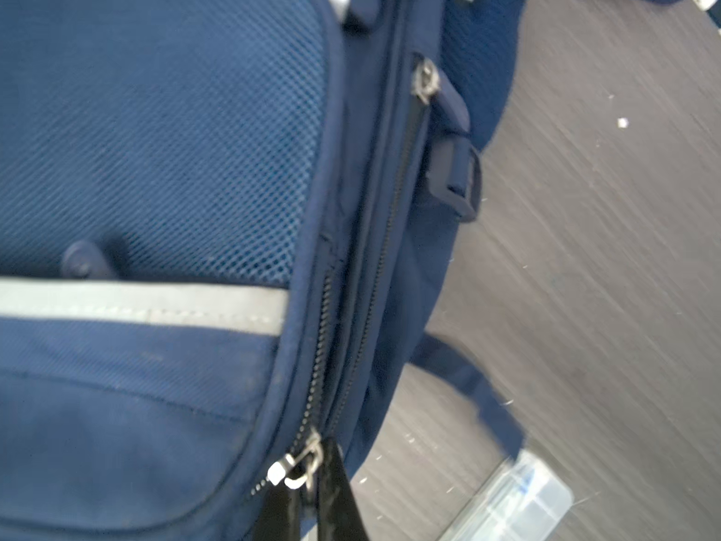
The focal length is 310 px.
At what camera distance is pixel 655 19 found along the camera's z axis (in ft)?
0.89

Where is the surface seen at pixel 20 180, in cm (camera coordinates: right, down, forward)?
(-9.1, -2.3, 7.0)

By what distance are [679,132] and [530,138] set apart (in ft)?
0.39

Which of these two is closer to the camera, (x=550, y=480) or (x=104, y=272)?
(x=104, y=272)

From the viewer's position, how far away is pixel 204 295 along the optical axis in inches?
2.66

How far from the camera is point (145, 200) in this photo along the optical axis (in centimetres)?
6.9

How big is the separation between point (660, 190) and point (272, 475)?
1.069 ft

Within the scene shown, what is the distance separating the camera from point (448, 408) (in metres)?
0.22

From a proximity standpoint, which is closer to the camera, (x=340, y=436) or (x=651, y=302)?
(x=340, y=436)

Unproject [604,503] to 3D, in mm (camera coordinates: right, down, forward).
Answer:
(172, 156, 252)

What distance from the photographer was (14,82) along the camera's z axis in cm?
7.2

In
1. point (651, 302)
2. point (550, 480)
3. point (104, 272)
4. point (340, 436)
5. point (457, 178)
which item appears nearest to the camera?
point (104, 272)

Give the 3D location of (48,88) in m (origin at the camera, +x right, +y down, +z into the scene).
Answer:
(-0.084, -0.047, 0.072)

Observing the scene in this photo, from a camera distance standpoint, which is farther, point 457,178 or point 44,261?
point 457,178

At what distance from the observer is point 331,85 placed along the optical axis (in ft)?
0.23

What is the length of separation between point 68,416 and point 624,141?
0.35m

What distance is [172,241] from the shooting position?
68 millimetres

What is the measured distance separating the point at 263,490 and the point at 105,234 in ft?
0.25

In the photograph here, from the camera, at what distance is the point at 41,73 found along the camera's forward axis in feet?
0.24

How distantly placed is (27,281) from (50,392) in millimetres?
27

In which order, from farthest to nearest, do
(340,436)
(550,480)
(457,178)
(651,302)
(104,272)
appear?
1. (651,302)
2. (550,480)
3. (457,178)
4. (340,436)
5. (104,272)

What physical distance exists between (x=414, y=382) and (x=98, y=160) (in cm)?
20.5

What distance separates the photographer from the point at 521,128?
24.3cm
